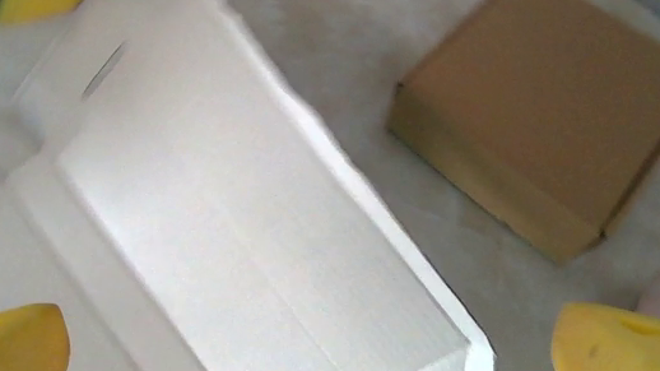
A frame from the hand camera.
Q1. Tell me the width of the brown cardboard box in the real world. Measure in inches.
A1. Approximately 5.8 inches.

